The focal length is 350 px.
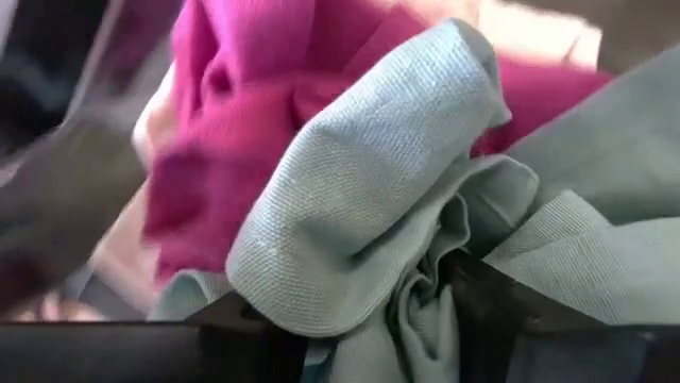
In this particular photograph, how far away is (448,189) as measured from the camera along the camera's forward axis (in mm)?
82

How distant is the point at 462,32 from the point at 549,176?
6.1 centimetres

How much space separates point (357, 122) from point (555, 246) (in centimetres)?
6.4

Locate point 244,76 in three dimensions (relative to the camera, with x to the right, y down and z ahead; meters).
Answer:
(-0.026, -0.032, 0.093)

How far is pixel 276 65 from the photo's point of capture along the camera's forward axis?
0.311 feet

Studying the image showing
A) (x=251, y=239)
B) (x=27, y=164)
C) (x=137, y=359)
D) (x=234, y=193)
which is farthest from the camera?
(x=27, y=164)

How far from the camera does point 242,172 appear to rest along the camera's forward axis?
9.3 centimetres

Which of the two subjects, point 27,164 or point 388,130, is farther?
point 27,164

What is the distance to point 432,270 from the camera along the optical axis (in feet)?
0.294

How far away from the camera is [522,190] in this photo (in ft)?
0.315

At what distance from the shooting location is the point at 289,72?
0.318 feet

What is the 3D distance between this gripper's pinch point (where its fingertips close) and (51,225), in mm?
119

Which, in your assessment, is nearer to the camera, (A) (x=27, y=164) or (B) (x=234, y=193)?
(B) (x=234, y=193)

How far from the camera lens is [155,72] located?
0.469 feet

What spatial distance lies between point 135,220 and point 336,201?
13.2 centimetres

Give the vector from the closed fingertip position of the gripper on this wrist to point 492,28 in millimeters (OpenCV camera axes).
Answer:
(51, -87, 31)

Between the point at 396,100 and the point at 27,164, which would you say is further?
the point at 27,164

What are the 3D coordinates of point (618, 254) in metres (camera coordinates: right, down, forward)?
(0.070, 0.015, 0.086)

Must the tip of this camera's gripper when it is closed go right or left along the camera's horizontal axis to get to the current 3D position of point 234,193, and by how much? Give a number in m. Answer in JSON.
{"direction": "left", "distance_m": 0.040}

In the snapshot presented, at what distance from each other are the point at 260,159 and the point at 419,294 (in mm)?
54

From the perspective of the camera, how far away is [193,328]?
0.035m

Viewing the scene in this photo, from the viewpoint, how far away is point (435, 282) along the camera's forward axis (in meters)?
0.090

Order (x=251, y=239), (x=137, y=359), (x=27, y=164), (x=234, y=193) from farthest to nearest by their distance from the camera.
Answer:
(x=27, y=164)
(x=234, y=193)
(x=251, y=239)
(x=137, y=359)

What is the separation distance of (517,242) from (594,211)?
2.2cm

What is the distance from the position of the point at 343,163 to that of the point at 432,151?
18mm

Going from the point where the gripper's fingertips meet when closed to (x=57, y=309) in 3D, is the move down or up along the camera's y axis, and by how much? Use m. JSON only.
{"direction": "down", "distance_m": 0.029}

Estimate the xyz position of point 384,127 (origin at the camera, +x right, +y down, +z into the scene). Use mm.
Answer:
(8, -13, 67)
